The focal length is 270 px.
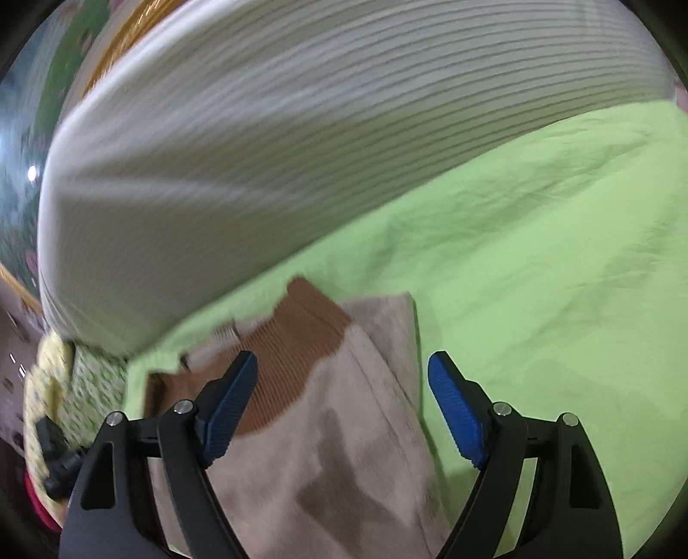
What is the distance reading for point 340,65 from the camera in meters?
0.151

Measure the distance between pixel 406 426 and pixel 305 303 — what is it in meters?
0.146

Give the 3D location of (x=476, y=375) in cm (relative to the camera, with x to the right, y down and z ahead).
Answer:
(8.9, 6.0, 15.5)

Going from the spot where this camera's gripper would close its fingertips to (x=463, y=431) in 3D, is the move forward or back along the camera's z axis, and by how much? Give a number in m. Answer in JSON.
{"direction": "back", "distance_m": 0.060}

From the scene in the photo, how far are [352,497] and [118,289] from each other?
0.393 meters

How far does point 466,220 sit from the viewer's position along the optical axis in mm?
198

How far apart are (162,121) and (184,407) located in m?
0.226

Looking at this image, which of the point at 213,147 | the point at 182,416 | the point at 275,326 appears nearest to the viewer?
the point at 182,416

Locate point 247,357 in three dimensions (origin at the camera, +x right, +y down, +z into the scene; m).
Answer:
(-0.039, 0.029, 0.100)

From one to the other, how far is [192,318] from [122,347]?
264mm

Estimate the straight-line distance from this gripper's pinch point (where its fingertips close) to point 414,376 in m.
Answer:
0.076

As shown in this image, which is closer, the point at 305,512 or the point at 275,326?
the point at 305,512

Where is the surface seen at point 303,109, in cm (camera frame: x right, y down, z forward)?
(-3.2, -14.3, 18.0)

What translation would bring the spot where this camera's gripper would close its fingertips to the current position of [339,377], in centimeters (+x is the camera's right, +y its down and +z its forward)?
(-0.4, 3.7, 7.5)

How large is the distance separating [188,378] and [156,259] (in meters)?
0.171

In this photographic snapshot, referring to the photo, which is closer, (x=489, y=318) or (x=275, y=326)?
(x=489, y=318)

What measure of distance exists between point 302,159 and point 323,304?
13.3cm

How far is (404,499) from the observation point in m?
0.131

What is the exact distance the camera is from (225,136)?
18.2cm

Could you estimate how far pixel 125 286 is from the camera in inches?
11.12

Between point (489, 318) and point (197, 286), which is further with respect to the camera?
point (197, 286)

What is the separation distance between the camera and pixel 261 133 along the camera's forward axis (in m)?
0.190

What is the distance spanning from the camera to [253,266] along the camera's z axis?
0.304m

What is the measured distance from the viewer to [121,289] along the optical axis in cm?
28.5

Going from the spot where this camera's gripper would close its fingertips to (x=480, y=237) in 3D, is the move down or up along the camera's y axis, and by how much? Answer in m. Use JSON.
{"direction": "up", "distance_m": 0.075}

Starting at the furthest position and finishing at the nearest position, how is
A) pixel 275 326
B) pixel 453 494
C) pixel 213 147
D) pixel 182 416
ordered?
pixel 275 326, pixel 213 147, pixel 453 494, pixel 182 416

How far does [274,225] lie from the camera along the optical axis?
268 millimetres
